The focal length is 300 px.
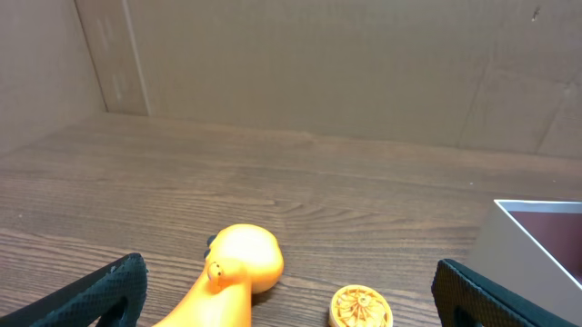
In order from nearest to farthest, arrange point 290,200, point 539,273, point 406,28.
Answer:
point 539,273 → point 290,200 → point 406,28

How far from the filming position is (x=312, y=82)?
1.856 feet

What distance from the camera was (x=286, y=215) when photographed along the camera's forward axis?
0.384 metres

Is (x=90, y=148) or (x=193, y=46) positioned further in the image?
(x=193, y=46)

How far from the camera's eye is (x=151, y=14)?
1.797 ft

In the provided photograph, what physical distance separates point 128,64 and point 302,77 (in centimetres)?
36.3

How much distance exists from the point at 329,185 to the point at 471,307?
375mm

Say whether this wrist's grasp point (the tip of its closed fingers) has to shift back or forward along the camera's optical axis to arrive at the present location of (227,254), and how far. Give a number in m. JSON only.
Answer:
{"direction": "forward", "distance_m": 0.156}

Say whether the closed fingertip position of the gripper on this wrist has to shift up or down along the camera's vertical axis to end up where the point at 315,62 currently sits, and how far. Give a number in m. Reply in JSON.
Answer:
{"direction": "up", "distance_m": 0.224}

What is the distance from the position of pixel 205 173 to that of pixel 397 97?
0.374 m

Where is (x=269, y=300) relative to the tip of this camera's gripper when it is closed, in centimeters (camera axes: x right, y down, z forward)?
(-2.1, 9.3, 18.0)

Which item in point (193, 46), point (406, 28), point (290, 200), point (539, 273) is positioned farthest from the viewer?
point (193, 46)

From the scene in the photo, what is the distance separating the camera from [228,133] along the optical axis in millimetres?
602

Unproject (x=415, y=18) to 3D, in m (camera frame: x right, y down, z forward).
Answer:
(0.204, -0.243, 0.487)

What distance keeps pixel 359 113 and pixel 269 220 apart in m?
0.313

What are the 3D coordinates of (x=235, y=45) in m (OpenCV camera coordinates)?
(-0.108, -0.224, 0.553)

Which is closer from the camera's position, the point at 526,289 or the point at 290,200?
the point at 526,289

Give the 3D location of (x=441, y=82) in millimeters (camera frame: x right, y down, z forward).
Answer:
(269, -149, 530)

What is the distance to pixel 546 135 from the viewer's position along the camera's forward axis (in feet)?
1.803

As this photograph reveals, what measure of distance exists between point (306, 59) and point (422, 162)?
11.06 inches

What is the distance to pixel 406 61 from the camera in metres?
0.522

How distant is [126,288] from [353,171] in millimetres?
432

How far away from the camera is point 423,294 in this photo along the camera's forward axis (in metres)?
0.287

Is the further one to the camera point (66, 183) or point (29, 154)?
point (29, 154)

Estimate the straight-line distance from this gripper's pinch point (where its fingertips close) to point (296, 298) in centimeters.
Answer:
20.6

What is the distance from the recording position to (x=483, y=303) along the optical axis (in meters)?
0.071

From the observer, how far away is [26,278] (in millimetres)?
287
